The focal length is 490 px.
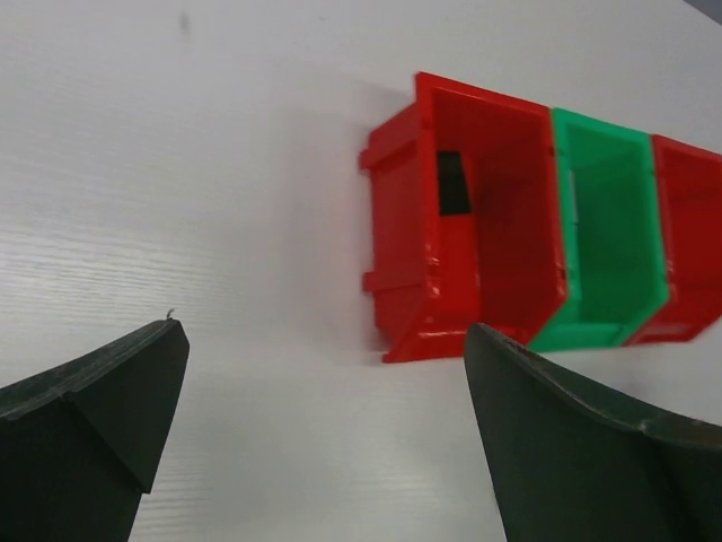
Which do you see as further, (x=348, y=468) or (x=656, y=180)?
(x=656, y=180)

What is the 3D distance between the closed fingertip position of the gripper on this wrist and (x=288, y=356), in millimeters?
176

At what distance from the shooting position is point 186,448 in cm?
27.8

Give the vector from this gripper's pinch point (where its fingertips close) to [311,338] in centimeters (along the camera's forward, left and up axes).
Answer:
(17.8, 2.1, -2.7)

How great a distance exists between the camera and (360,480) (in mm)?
331

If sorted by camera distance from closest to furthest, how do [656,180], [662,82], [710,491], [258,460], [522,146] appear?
[710,491] < [258,460] < [522,146] < [656,180] < [662,82]

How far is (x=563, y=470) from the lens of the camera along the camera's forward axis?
83 mm

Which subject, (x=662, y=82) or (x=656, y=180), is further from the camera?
(x=662, y=82)

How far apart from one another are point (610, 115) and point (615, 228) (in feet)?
0.552

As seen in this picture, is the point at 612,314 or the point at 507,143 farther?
the point at 612,314

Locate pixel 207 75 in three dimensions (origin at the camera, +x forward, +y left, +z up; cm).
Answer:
(31.5, 10.1, 12.7)

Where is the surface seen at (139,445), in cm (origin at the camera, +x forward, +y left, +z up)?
(11.3, 5.3, -4.2)

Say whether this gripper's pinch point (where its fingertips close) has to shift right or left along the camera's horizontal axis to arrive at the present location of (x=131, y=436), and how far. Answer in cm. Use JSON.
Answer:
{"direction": "left", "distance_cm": 4.1}

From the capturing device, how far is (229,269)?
1.001ft

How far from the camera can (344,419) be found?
1.085 feet

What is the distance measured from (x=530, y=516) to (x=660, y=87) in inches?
25.48

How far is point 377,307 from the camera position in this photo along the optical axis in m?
0.348

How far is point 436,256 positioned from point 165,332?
7.43 inches

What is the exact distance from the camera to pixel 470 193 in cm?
41.6

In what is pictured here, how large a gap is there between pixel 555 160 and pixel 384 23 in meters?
0.175

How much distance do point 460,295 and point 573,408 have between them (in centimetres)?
31.6

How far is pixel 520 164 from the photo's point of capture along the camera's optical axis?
0.377 m

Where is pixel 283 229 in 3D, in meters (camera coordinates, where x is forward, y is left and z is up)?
(0.327, 0.052, 0.028)

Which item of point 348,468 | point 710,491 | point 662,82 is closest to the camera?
point 710,491

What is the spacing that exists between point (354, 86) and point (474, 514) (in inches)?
13.34

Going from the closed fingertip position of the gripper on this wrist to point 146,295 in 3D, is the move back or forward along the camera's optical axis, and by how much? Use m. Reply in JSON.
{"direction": "forward", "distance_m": 0.129}

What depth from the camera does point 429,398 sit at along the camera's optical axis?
36.7 centimetres
